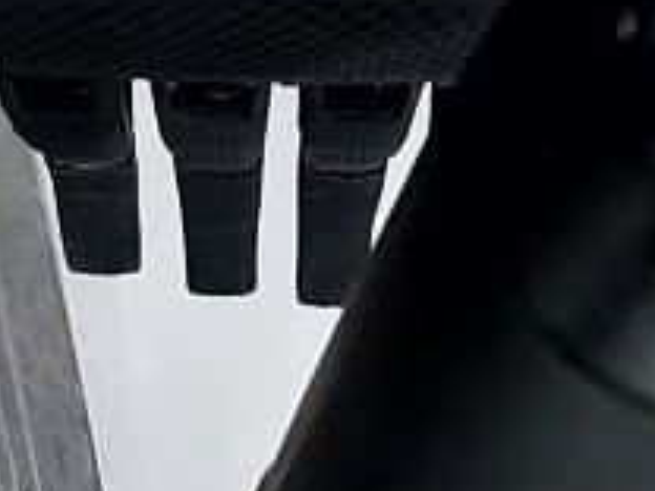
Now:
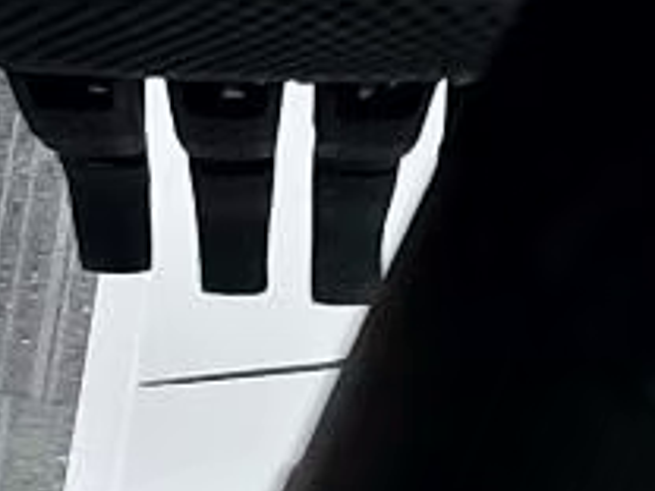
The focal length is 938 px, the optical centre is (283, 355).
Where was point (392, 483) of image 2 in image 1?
on the gripper
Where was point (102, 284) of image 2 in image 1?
hidden
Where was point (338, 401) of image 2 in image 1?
on the gripper
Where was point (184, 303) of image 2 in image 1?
out of view
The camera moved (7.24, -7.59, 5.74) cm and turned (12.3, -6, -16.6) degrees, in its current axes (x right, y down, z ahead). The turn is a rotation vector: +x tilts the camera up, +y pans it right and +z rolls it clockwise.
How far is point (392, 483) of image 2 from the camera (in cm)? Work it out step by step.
Match in image 1: it moves with the camera, so can't triangulate
Depth ≈ 6.3 cm
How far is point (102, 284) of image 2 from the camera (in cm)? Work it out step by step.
Match in image 1: hidden, so can't triangulate
Depth ≈ 67.5 cm
